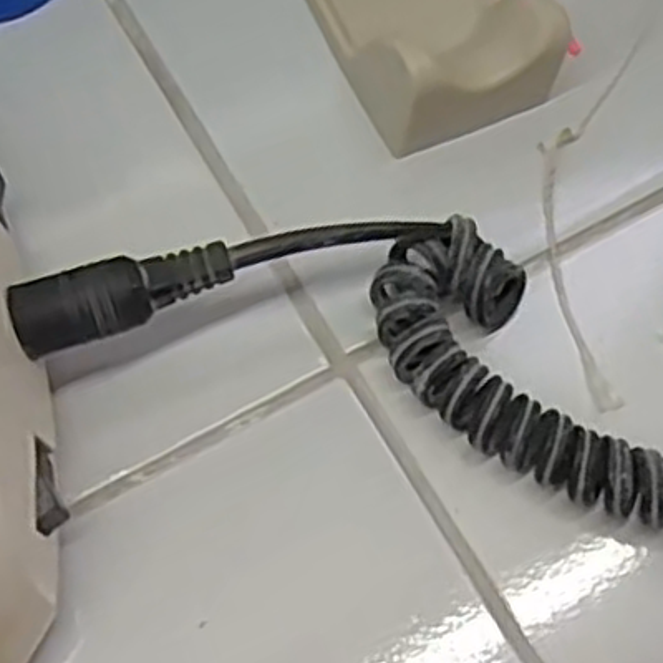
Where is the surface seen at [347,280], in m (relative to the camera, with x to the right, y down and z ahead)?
(0.004, -0.013, 0.260)

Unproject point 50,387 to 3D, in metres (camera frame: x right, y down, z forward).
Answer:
(-0.063, 0.012, 0.238)

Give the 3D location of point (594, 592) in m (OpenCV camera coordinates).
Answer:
(0.057, 0.056, 0.228)

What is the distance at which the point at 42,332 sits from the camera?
218 millimetres

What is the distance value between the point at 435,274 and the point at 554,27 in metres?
0.068

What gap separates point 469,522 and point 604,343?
56 mm

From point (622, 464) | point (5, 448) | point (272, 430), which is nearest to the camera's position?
point (5, 448)

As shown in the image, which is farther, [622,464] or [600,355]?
[600,355]

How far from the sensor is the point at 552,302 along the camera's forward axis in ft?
0.843

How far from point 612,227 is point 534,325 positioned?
37 mm

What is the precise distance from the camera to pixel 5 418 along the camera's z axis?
0.664 ft

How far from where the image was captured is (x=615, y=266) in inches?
10.32

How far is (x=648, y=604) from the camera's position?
227mm

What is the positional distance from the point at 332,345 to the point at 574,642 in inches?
3.37

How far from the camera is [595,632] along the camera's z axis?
0.225 metres

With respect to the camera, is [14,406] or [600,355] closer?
[14,406]

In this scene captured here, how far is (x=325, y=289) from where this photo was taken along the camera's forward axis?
0.259 metres

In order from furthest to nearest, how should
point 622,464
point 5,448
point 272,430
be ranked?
1. point 272,430
2. point 622,464
3. point 5,448

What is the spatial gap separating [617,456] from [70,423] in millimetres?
122

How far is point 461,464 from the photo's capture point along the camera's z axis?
0.240 m

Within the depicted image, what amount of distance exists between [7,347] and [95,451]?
41mm

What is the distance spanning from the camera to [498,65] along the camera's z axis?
0.833 ft

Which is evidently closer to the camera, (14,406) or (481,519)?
(14,406)
